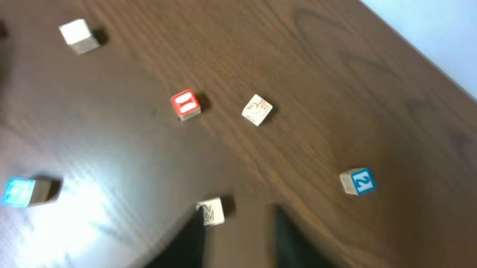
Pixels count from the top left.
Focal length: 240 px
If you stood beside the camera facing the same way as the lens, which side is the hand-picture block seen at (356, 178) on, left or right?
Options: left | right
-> right
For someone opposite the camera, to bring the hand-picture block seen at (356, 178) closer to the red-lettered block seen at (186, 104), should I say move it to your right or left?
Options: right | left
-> right
